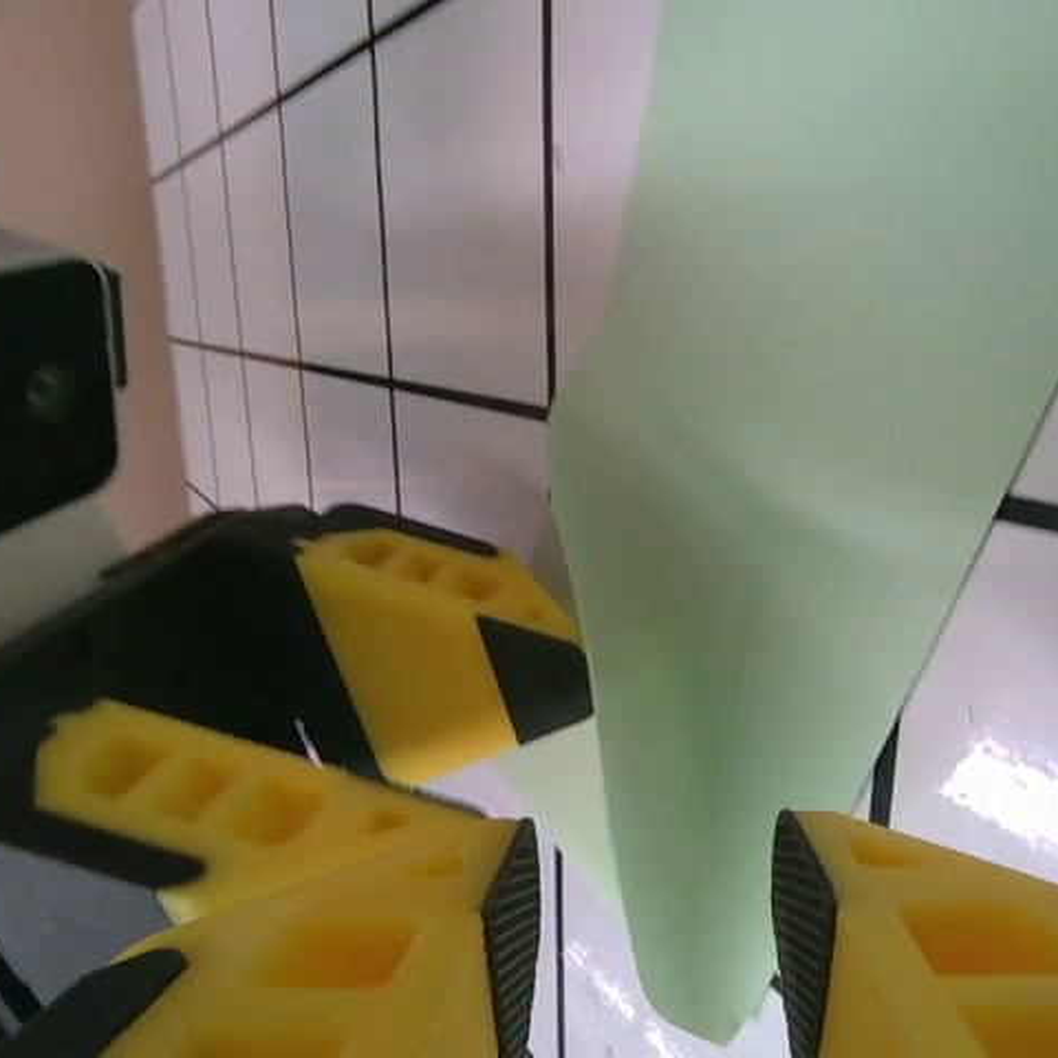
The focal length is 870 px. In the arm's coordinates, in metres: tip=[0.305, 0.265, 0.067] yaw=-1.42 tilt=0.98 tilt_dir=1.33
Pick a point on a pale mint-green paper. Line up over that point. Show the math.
Pale mint-green paper: pixel (887, 197)
Going straight down, the gripper lands at: (966, 739)
Gap right in the picture ≈ -0.013 m
Gap up in the picture ≈ 0.077 m
Picture right, in the arm's axes = (cos(yaw), sin(yaw)) = (cos(-1.42), sin(-1.42)) = (0.150, -0.989)
Picture up, in the arm's axes = (-sin(yaw), cos(yaw)) = (0.989, 0.150)
Move = gap right × picture right + gap up × picture up = -0.013 × (0.150, -0.989) + 0.077 × (0.989, 0.150) = (0.074, 0.024) m
Target = tip + move = (0.305, 0.265) + (0.074, 0.024) = (0.379, 0.289) m
Distance to move = √(0.074² + 0.024²) = 0.078 m
Lined up before the move (within 0.02 m)? 0.078 ≥ 0.02, so no
